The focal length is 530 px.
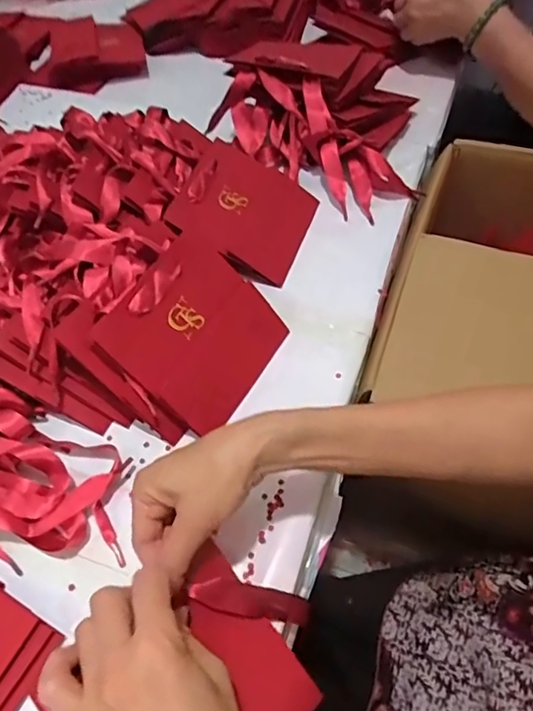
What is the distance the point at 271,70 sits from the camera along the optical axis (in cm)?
62.3

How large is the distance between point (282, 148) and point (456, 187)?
0.247m

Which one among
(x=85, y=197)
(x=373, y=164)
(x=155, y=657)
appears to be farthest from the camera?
(x=373, y=164)

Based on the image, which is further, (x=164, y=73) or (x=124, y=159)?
(x=164, y=73)

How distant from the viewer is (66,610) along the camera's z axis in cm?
39.7

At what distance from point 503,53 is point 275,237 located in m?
0.398

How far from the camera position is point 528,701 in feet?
1.274

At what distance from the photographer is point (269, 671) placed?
1.198 ft

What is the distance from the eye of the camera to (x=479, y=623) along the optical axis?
465 millimetres

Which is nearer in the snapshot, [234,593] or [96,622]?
[96,622]

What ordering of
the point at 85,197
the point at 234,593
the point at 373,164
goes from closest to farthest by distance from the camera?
1. the point at 234,593
2. the point at 85,197
3. the point at 373,164

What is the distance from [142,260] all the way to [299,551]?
0.913 feet

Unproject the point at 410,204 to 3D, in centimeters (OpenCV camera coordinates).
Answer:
(16.7, -17.6, 62.2)

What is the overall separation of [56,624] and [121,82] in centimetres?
79.5

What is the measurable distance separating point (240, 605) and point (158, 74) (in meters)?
0.824

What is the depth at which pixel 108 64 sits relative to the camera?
2.696ft

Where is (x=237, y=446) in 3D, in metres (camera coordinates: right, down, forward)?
(-0.018, 0.057, 0.336)

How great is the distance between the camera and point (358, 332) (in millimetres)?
525

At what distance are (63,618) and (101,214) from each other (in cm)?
37.8

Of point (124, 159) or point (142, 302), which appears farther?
point (124, 159)

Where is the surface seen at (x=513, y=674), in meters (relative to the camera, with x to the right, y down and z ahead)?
(0.188, 0.242, 0.406)

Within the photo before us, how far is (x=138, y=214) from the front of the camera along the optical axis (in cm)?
55.7

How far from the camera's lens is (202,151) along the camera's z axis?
595mm
